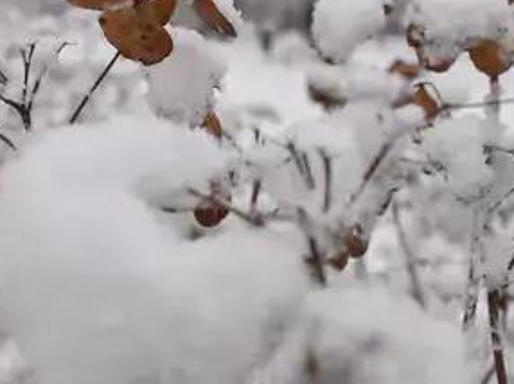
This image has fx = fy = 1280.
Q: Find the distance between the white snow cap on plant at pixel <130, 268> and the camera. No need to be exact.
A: Estimated at 0.41m.
